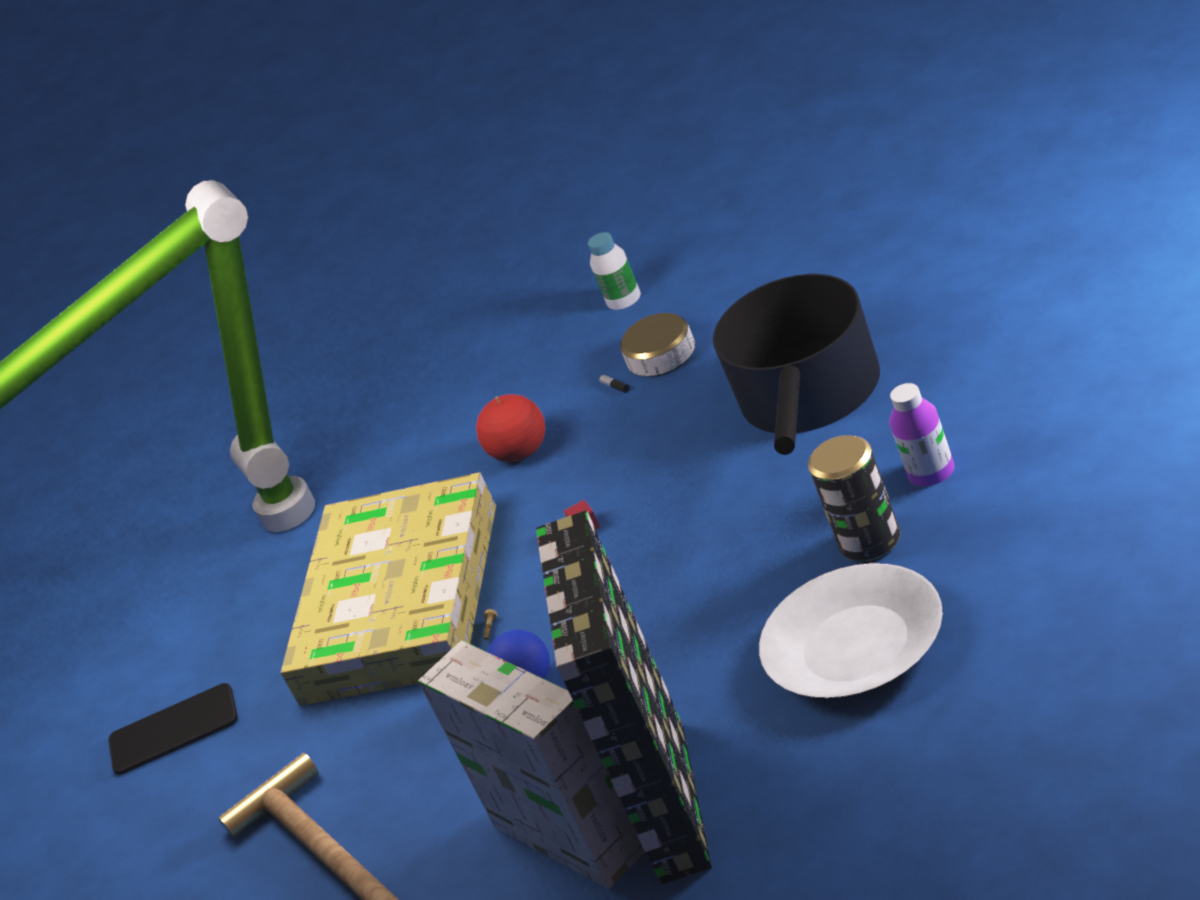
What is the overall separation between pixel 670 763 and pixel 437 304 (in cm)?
111.5

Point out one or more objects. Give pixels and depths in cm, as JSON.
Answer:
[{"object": "box", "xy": [389, 588], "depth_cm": 283.6}]

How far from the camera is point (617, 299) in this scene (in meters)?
3.197

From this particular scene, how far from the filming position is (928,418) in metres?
2.704

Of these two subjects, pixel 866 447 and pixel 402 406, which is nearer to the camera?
pixel 866 447

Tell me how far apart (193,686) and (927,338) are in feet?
2.990

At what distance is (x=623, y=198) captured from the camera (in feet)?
11.175

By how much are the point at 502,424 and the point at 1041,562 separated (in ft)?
2.257

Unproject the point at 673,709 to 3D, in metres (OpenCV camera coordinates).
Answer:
(0.072, 0.254, 2.556)

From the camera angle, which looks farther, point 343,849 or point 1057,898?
point 343,849

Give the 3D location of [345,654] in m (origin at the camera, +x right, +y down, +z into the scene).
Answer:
(-0.270, 0.217, 2.772)

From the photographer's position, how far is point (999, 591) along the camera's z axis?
2584 mm

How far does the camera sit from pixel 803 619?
8.642 ft

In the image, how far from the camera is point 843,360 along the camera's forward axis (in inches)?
112.28

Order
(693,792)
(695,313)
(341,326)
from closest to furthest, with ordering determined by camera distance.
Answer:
(693,792)
(695,313)
(341,326)

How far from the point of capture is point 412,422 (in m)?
3.167

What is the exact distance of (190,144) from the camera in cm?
395.5

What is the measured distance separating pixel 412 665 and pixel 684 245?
0.765 m
